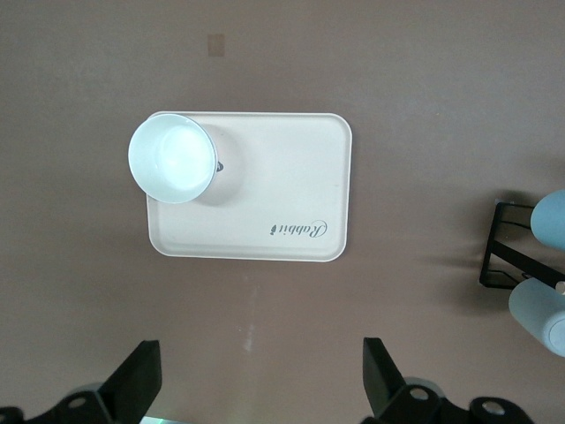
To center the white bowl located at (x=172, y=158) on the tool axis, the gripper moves 156 mm left and 116 mm up.
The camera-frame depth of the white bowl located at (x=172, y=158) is 503 mm.
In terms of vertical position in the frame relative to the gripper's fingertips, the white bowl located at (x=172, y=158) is further up.
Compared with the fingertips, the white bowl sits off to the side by 156 mm left.
